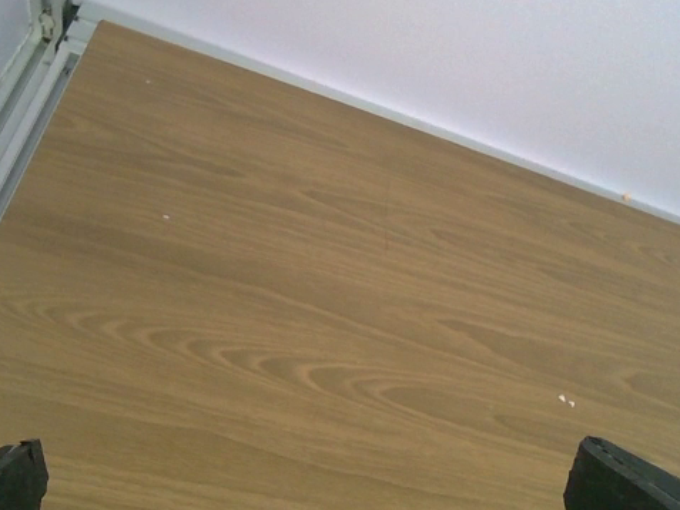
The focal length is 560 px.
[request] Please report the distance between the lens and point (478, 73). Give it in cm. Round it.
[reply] About 57cm.
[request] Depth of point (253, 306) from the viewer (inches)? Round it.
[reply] Around 16in.
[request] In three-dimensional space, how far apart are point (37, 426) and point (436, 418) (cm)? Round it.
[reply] About 28cm, straight-line.
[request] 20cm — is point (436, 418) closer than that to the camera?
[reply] no
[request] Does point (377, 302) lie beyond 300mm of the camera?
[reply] yes
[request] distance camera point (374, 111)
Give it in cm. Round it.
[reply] Depth: 59cm.
